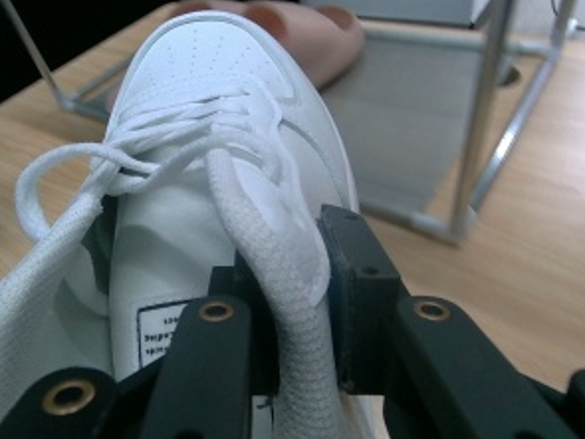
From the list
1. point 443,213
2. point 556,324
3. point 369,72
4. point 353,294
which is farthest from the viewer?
point 369,72

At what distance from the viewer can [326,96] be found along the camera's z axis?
0.440 metres

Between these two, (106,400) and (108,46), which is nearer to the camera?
(106,400)

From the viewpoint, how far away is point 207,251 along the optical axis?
0.359 feet

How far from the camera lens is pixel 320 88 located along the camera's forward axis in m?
0.450

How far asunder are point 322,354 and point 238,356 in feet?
0.068

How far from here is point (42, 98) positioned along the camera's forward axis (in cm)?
54.7

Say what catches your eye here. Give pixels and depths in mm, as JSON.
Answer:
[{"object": "white label", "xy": [161, 328], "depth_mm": 105}]

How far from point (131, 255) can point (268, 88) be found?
0.243 feet

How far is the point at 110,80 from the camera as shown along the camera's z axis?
546mm

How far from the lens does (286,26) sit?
0.408m

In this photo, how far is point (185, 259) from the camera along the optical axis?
4.31 inches

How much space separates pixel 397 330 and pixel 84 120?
51.2 cm

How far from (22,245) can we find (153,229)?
31.6cm

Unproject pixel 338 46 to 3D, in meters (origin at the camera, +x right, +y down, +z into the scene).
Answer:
(0.046, -0.178, 0.446)

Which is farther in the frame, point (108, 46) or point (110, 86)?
point (108, 46)

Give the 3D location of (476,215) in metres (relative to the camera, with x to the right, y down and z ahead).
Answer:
(0.128, -0.003, 0.310)

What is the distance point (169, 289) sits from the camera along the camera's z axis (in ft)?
0.355
